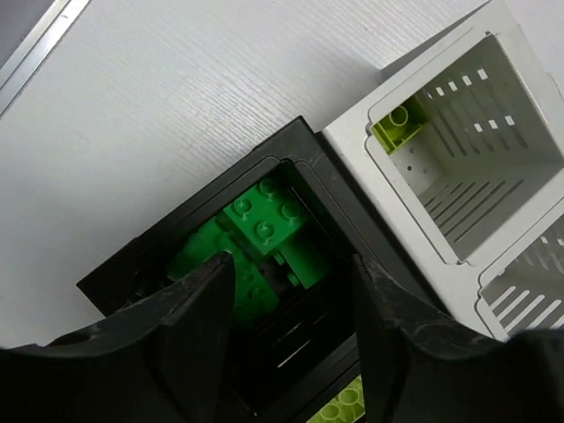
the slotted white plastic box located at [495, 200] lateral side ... Right.
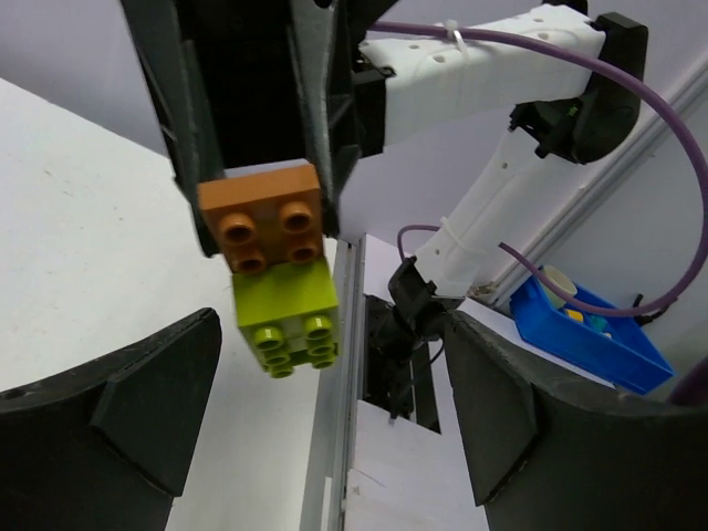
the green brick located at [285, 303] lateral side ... Left.
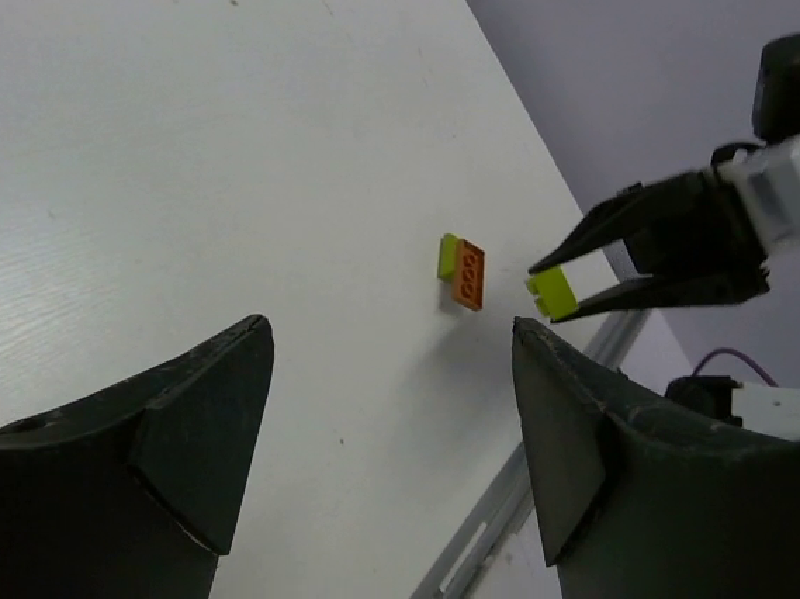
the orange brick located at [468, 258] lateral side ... Right.
